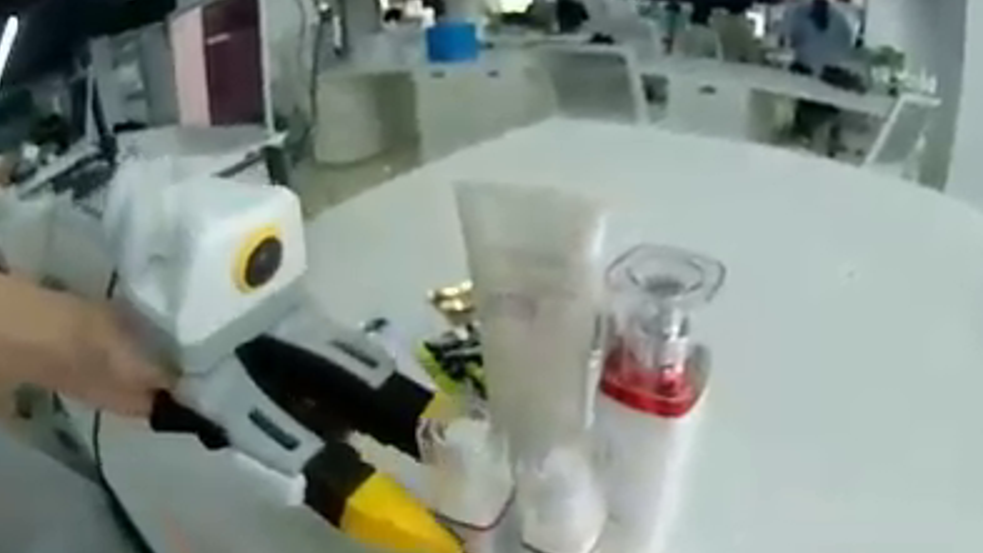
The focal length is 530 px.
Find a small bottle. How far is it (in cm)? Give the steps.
Pixel: (656, 369)
Edges: (600, 393), (699, 407)
Size in pixels = √((699 - 600)² + (407 - 393)²) = 100 px
True size ≈ 3.7 cm
Depth = focal length × true size / size in pixels = 530 × 3.7 / 100 = 19.6 cm
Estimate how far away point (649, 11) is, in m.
3.87
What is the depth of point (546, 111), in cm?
240.0
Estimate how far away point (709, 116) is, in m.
2.11
